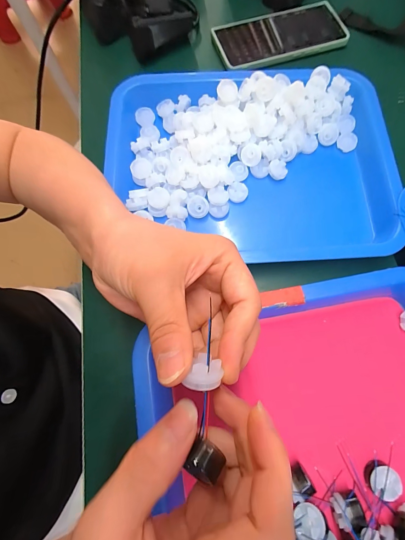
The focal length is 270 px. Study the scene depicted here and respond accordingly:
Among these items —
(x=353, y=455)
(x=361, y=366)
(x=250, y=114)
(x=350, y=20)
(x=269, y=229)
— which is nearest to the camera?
(x=353, y=455)

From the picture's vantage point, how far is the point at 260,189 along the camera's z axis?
0.942ft

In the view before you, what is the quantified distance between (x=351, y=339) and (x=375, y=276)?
0.195ft

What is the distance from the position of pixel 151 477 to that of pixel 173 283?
8.0 cm

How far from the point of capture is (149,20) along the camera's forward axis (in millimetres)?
317

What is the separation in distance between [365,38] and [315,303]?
0.35 meters

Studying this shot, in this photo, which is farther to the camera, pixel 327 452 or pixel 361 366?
pixel 361 366

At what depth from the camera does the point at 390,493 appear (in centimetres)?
17.3

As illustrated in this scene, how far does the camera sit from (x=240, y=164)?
10.99 inches

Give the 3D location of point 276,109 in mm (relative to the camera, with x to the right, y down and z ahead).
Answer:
(78, -164, 269)

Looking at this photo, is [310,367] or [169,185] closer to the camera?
[310,367]

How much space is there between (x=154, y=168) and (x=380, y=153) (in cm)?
24.8

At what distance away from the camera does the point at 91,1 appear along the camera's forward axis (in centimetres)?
33.7

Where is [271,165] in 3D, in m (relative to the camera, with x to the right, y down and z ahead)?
(0.074, -0.109, 0.273)

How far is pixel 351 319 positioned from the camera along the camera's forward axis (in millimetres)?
223

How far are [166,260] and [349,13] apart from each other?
441 mm

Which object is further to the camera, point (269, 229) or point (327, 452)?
point (269, 229)

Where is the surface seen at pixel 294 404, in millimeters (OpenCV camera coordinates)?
(79, 114, 215)

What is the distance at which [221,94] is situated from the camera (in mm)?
276

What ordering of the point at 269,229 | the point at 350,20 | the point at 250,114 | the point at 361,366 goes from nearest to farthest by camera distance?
1. the point at 361,366
2. the point at 250,114
3. the point at 269,229
4. the point at 350,20

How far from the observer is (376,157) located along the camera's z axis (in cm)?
27.8

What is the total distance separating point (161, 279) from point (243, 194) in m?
0.17

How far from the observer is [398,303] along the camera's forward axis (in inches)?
8.65
